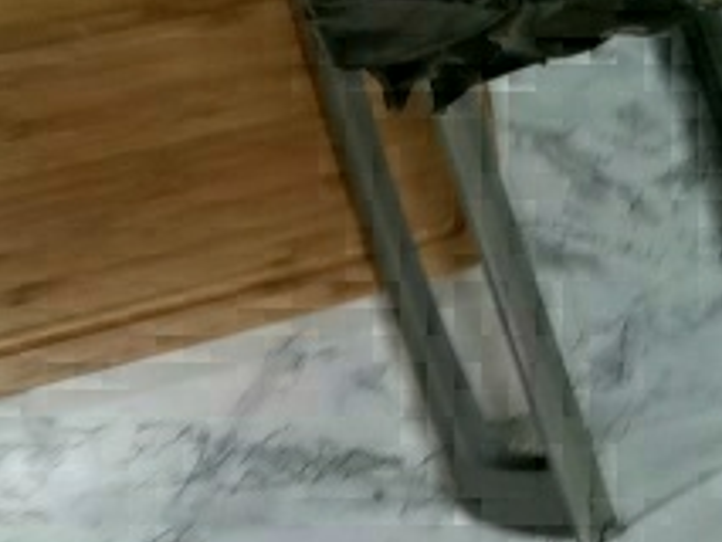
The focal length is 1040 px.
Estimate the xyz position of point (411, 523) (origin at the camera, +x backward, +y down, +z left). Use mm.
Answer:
(-463, 110, -22)

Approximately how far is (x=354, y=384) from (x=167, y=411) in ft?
0.27

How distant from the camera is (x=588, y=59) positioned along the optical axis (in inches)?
20.50

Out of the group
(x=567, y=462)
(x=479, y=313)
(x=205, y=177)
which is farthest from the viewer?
(x=479, y=313)

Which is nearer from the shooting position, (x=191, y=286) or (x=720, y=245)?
(x=191, y=286)

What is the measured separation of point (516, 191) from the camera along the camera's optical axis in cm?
50.0

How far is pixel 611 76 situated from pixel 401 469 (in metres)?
0.22

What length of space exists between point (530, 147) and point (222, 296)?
0.17 metres

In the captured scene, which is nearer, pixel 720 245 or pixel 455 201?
pixel 455 201

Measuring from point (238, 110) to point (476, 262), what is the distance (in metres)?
0.12

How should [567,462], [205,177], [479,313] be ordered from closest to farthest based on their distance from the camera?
[567,462] → [205,177] → [479,313]

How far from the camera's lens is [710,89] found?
1.699ft

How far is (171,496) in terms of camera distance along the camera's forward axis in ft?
1.42

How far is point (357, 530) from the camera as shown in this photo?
455mm

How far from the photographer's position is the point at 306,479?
451mm

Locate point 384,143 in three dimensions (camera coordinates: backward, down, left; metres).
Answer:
(-0.462, -0.056, -0.010)

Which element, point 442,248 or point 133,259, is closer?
point 133,259

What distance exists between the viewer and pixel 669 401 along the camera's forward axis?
509 mm

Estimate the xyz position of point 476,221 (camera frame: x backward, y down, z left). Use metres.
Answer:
(-0.406, -0.019, -0.043)

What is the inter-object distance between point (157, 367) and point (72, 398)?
3.8 cm

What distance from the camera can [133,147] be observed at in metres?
0.43

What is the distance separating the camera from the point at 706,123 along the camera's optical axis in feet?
1.75

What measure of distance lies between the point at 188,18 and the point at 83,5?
0.04 metres
